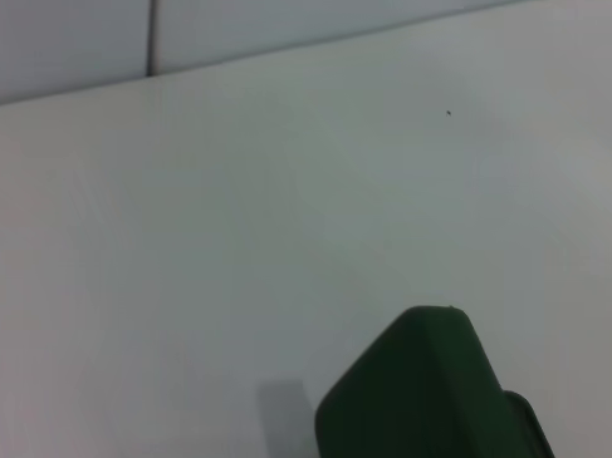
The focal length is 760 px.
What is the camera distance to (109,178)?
0.319 metres

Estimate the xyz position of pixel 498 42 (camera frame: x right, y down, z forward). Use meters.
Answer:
(0.109, -0.107, 0.440)

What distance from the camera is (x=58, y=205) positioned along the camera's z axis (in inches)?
12.02

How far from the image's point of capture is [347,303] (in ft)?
0.988

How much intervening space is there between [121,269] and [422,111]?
0.584ft

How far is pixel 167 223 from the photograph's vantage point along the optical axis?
1.016 feet

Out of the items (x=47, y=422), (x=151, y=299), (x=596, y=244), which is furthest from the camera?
(x=596, y=244)

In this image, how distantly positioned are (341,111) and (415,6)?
0.092 meters

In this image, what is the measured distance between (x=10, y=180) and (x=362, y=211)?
0.481ft

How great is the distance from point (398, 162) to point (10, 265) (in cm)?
17.7

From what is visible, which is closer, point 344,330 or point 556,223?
point 344,330

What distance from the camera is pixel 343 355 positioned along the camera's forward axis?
0.938ft

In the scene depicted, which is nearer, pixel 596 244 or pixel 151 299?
pixel 151 299

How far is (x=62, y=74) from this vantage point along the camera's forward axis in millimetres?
344

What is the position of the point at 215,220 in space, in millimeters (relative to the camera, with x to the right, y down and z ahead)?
(-37, -4, 316)

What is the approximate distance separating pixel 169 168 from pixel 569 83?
0.763 ft

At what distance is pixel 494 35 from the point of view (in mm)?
443

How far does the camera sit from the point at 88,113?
1.120ft

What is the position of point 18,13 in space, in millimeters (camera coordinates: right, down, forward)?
(-115, -87, 308)

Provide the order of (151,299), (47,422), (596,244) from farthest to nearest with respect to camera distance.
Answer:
(596,244) > (151,299) > (47,422)

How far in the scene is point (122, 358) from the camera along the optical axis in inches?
10.54

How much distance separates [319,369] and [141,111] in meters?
0.150

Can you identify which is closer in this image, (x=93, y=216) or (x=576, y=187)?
(x=93, y=216)
